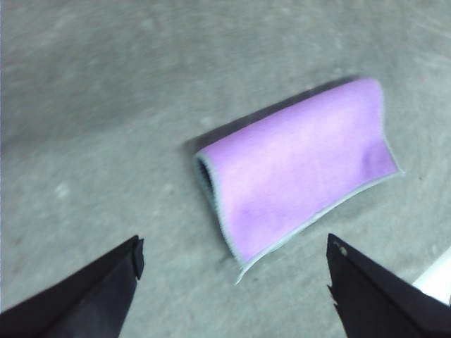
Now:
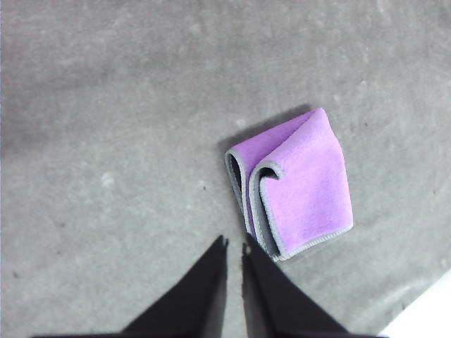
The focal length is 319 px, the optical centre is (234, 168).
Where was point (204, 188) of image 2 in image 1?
[171, 192]
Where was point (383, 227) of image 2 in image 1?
[368, 217]
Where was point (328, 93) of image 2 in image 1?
[300, 83]
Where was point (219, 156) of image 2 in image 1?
[186, 158]
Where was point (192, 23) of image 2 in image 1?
[143, 19]
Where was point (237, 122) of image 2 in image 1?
[203, 120]
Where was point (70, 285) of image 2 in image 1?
hidden
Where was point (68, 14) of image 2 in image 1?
[6, 20]
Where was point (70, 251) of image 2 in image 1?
[28, 268]
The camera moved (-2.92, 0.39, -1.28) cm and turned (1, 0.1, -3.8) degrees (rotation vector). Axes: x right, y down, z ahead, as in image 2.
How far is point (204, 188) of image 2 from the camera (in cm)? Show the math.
Same point in image 1: (171, 192)
Lens distortion: small
Corrected for the turn = (171, 192) rotated by (-1, -0.1, 3.8) degrees = (169, 193)
Shift in x = 169 − 204 = -35 px
Pixels from centre = 169 − 234 = -65 px
Depth = (focal length × move right − pixels from centre × move ahead) ÷ shift = (319 × (-2.92) − (-65) × (-1.28)) ÷ (-35) = (-931.48 − 83.2) ÷ (-35) = -1014.68 ÷ (-35) = 29.0 cm
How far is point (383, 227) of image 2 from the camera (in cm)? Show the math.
Same point in image 1: (368, 217)
Lens distortion: small
Corrected for the turn = (368, 217) rotated by (-1, -0.1, 3.8) degrees = (364, 231)
Shift in x = 364 − 383 = -19 px
Pixels from centre = 364 − 234 = 130 px
Depth = (focal length × move right − pixels from centre × move ahead) ÷ shift = (319 × (-2.92) − 130 × (-1.28)) ÷ (-19) = (-931.48 − (-166.4)) ÷ (-19) = -765.08 ÷ (-19) = 40.3 cm
